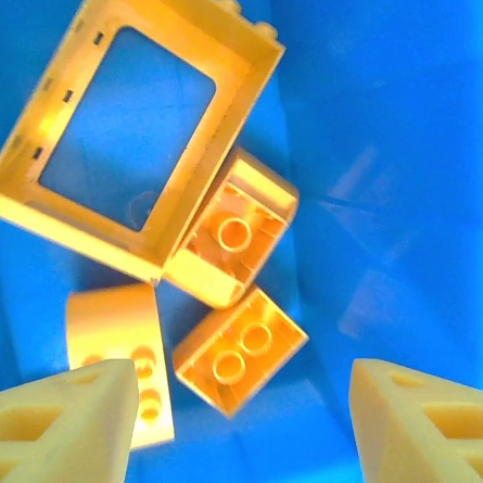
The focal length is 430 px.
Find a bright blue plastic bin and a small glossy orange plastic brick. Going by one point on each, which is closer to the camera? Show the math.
Bright blue plastic bin: at (404, 111), depth ≈ 10.7 cm
Small glossy orange plastic brick: at (243, 342), depth ≈ 17.4 cm
Depths: 10.7 < 17.4
Closer: bright blue plastic bin
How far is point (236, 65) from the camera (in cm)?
17.5
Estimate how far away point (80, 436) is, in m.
0.064
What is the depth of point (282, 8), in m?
0.164
